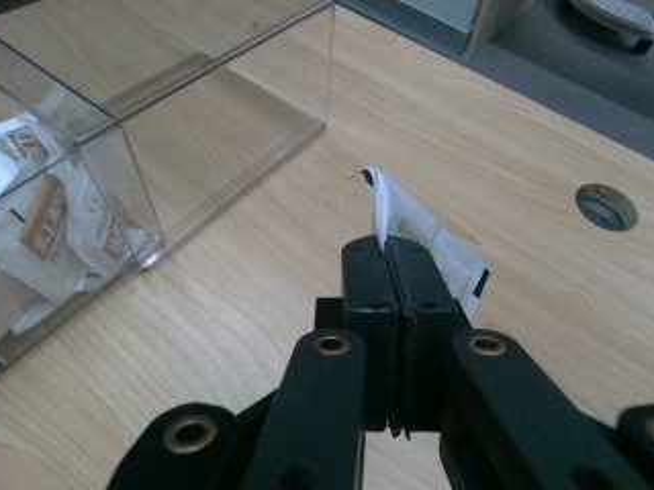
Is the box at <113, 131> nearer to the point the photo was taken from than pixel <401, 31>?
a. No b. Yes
b. Yes
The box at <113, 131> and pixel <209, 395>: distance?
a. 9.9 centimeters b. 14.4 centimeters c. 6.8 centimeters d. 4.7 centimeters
b. 14.4 centimeters
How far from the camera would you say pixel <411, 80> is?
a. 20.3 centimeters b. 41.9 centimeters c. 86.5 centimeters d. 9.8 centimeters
b. 41.9 centimeters
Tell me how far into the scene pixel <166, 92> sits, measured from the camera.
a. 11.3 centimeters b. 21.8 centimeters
b. 21.8 centimeters
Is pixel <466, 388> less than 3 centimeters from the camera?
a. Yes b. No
b. No
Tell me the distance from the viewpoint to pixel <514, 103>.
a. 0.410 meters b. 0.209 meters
a. 0.410 meters
